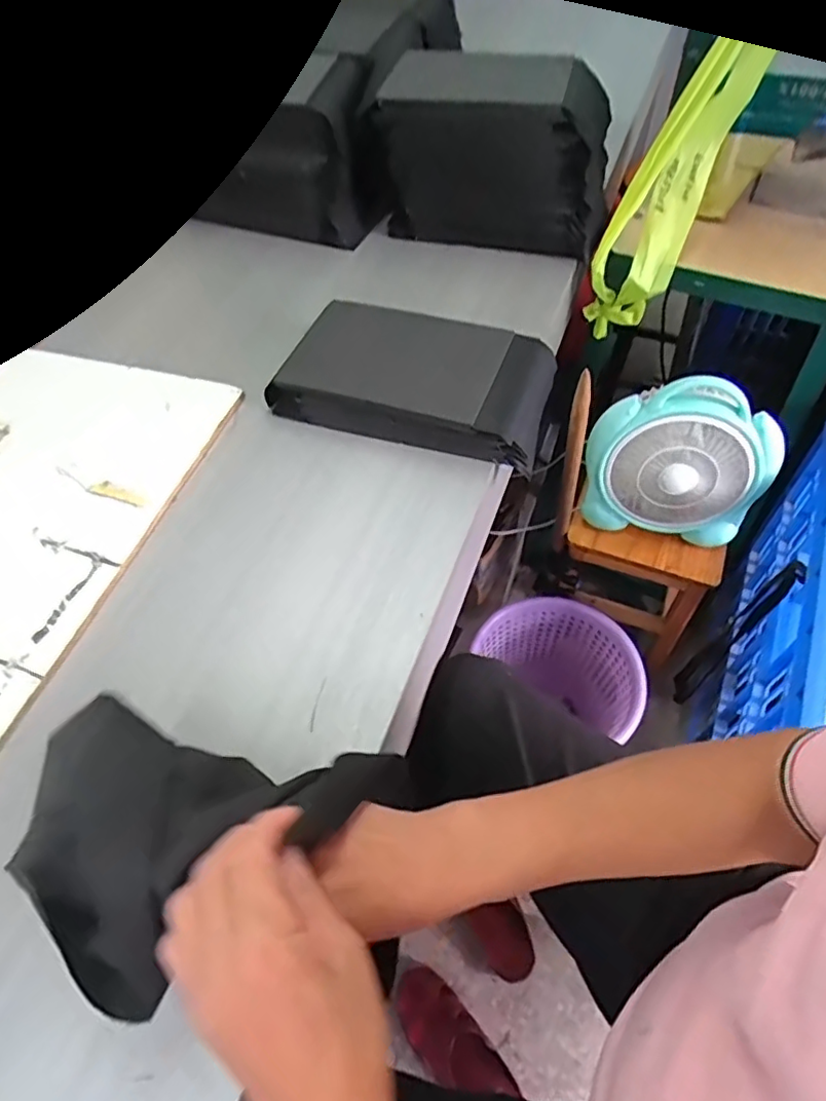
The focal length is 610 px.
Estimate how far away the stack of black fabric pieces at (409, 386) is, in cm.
66.3
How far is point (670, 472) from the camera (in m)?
0.796
